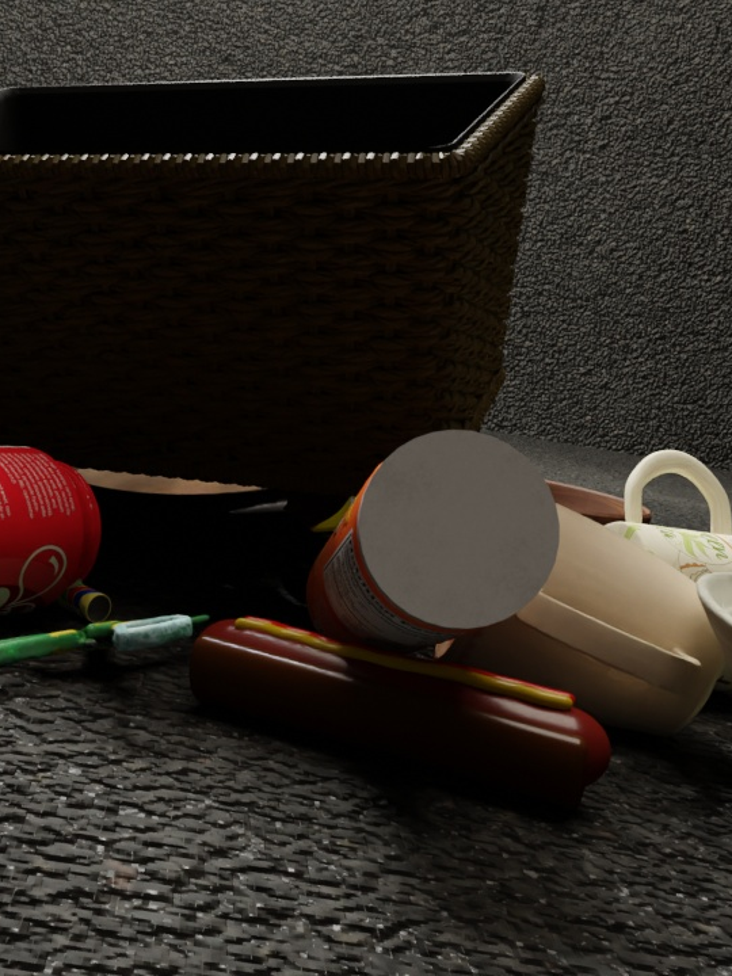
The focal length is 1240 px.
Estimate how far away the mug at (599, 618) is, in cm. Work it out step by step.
Edges: (442, 646), (722, 668)
Physical span ≈ 11.8 cm
Apparent span = sqrt((722 - 442)^2 + (668 - 646)^2) = 281 px
Depth = focal length * physical span / apparent span = 1240 * 11.8 / 281 = 52.1 cm
